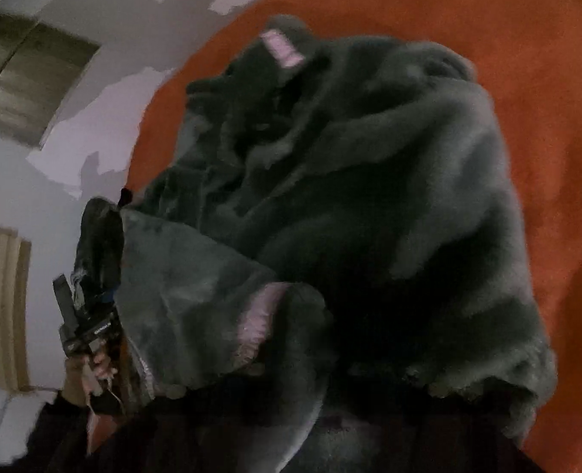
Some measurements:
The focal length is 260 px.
The depth offset of the point at (105, 234) relative to the point at (149, 303) is 33.4 centimeters.
The point at (372, 95) has a depth from the camera of 12.8 centimeters.
Weighing the point at (108, 234) against the point at (92, 334) for camera distance, the nearer is the point at (92, 334).
Of the pair the point at (92, 363) and the point at (102, 290), the one farther out is the point at (102, 290).
The distance of the point at (108, 234) from the point at (372, 95) is about 69.3 centimeters.
The distance of the point at (92, 363) from the point at (102, 290) is about 18.6 centimeters.
